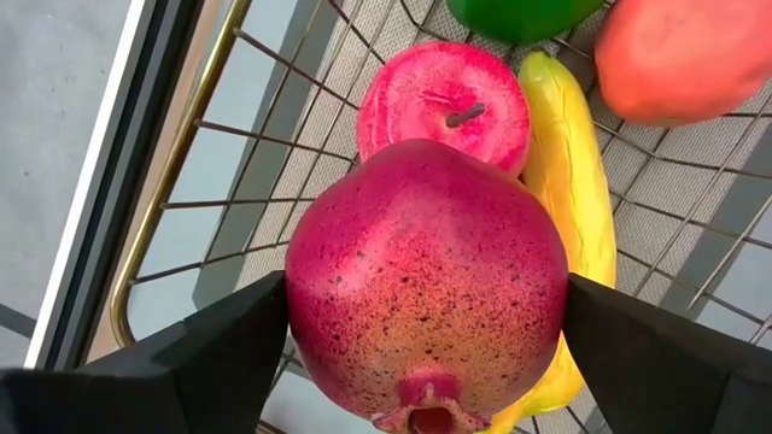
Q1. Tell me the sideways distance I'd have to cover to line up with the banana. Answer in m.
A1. 0.079 right

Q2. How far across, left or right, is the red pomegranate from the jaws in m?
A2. 0.003 left

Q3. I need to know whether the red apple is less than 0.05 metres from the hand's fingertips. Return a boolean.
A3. false

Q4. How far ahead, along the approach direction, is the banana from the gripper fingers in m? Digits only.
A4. 0.086

